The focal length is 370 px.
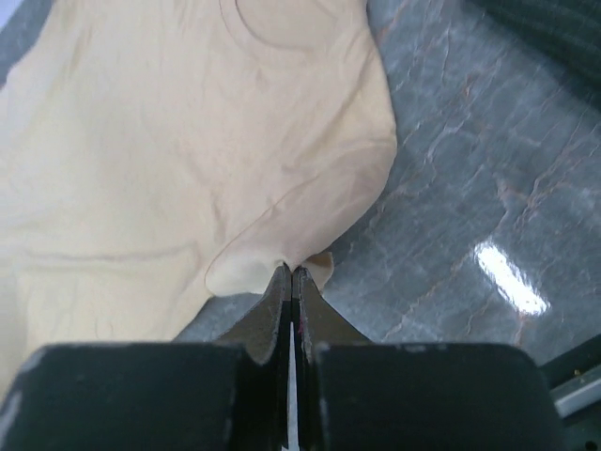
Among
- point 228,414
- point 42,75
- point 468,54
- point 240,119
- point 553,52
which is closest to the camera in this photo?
point 228,414

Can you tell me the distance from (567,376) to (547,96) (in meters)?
0.198

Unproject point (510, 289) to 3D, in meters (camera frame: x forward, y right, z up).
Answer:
(0.259, 0.150, -0.045)

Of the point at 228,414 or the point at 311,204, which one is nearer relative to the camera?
the point at 228,414

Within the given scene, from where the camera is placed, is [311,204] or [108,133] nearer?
[311,204]

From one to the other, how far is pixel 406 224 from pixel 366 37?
0.162m

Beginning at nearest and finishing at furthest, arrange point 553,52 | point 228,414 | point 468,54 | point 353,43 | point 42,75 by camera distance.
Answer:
point 228,414, point 553,52, point 468,54, point 353,43, point 42,75

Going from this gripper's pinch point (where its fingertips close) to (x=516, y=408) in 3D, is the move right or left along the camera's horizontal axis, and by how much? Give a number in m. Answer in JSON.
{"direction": "right", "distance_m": 0.020}

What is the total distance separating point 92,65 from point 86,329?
0.316m

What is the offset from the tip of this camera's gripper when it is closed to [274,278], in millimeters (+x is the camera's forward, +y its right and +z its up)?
(-18, -7, 2)

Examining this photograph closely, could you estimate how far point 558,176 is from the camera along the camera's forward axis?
0.253 meters

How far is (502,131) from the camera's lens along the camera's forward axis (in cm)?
26.9

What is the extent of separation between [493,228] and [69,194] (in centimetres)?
45.3

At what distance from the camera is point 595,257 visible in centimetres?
24.1

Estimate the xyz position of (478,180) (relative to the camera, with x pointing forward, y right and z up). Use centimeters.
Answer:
(27.2, 13.4, 3.4)

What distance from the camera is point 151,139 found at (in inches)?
15.64

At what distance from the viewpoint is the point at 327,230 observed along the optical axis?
0.953 ft

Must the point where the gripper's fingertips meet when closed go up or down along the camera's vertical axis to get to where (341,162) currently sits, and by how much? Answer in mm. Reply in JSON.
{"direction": "up", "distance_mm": 75}

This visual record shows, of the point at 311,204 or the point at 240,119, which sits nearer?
the point at 311,204

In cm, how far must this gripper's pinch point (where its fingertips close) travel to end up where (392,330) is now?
16.8

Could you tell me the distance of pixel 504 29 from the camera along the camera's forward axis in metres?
0.274

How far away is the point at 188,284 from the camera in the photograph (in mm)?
360

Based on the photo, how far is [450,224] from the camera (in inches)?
10.92

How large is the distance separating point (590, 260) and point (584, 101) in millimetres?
110

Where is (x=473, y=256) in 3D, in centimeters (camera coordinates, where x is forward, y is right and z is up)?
(26.9, 12.9, -2.2)

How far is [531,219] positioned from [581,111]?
0.266 feet

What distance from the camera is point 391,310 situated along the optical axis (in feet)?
0.946
